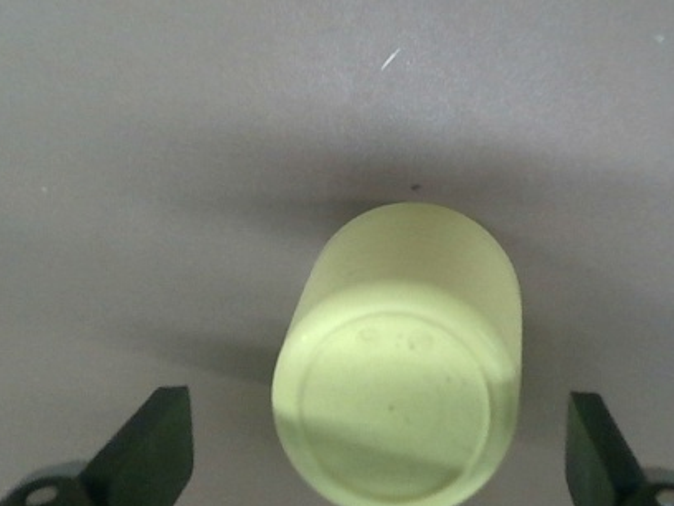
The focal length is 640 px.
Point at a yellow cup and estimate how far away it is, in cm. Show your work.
Pixel: (398, 366)
Edge pixels: (281, 353), (519, 369)
Apparent size = √((519 - 281)² + (369 - 353)²) = 239 px
True size ≈ 5.4 cm
Depth = focal length · true size / apparent size = 640 · 5.4 / 239 = 14.5 cm
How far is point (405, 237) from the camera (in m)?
0.173
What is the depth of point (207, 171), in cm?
22.1
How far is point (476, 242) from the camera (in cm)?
19.1
